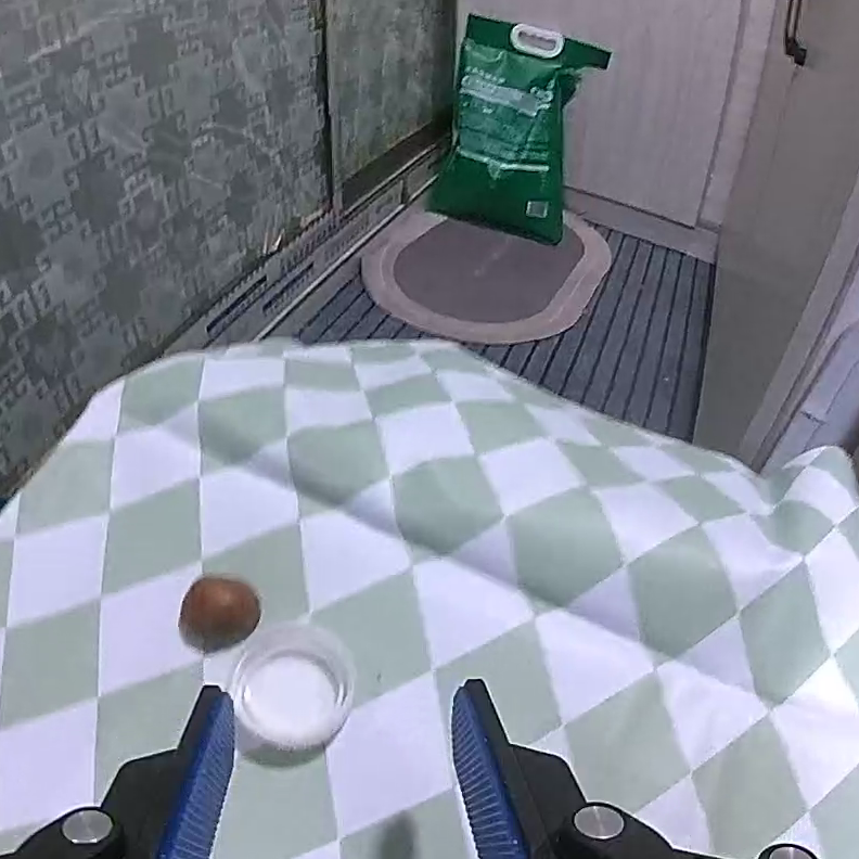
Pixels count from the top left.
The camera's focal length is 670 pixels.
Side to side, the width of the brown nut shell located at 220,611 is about 2 cm.
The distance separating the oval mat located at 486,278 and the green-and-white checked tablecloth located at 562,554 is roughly 102 cm.
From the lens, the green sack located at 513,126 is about 104 cm away.
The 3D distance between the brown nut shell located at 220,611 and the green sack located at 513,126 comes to 120 cm.
